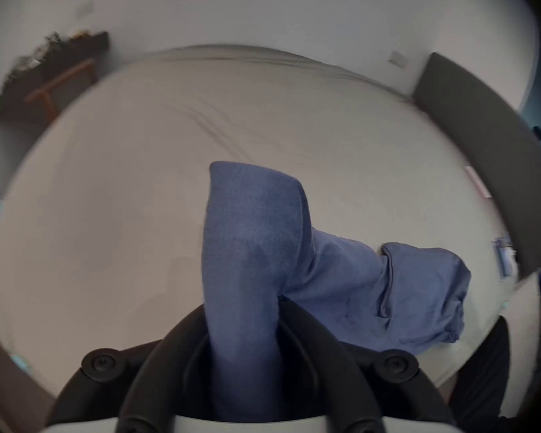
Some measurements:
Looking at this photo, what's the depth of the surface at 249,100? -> 43.4 cm
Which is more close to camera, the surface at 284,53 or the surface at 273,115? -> the surface at 273,115
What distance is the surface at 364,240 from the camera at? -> 27.1 cm
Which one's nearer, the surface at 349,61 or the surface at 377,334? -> the surface at 377,334
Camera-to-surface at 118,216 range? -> 21.3 cm
